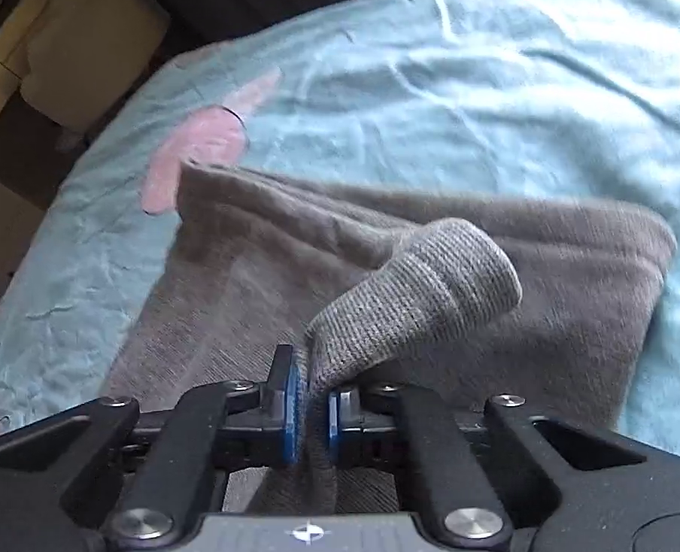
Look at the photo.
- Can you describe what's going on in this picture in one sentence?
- A black two-fingered gripper is pinching a piece of grey knitted fabric that lies on a light blue sheet with a pink shape on it.
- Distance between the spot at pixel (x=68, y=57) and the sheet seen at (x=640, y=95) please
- 127.5 centimetres
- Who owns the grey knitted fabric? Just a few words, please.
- Can't tell from the photo.
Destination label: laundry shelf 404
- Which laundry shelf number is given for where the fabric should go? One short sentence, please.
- The fabric should go to laundry shelf 404.
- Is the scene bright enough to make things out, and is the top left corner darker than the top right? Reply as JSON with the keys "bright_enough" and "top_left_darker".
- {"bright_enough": true, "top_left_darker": true}
